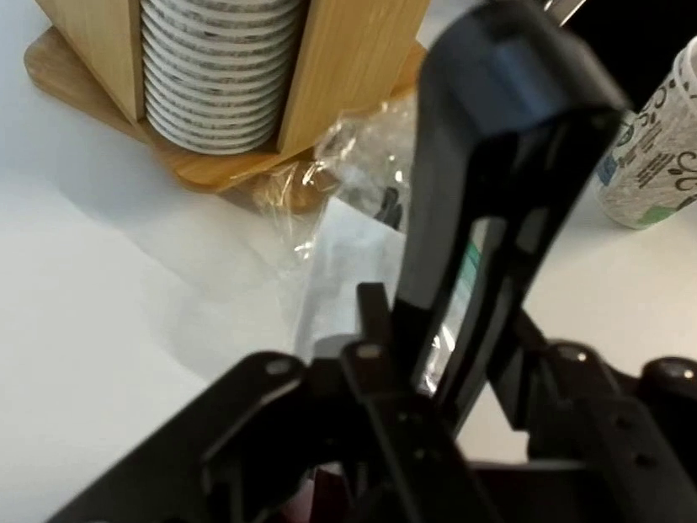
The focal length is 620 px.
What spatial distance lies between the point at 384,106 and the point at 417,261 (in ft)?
1.065

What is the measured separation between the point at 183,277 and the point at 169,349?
0.150 feet

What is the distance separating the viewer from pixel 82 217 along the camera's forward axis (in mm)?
364

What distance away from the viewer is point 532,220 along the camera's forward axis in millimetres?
109

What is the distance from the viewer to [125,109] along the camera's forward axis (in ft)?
1.215

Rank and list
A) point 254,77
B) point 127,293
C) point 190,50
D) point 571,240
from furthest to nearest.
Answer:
point 571,240
point 127,293
point 254,77
point 190,50

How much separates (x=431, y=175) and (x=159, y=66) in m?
0.258

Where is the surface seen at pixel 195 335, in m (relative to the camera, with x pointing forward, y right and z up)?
(0.347, -0.087, -0.042)

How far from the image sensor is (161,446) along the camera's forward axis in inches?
3.75

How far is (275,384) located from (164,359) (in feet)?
0.791

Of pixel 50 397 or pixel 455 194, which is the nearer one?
pixel 455 194

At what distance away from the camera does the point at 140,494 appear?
0.280 ft

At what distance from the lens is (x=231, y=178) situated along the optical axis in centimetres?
36.4

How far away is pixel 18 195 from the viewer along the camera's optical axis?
1.186 feet

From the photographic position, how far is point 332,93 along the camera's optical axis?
367 millimetres

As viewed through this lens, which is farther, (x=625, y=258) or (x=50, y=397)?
(x=625, y=258)

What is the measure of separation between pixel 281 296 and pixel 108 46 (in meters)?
0.175

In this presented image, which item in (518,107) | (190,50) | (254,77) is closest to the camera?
(518,107)

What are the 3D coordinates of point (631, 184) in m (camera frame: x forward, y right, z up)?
(0.446, 0.199, 0.055)

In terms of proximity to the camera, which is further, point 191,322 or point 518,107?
point 191,322

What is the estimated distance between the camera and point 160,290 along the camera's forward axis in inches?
13.93

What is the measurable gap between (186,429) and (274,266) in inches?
11.13

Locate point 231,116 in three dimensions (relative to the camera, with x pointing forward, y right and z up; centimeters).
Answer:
(34.5, -6.6, 8.2)
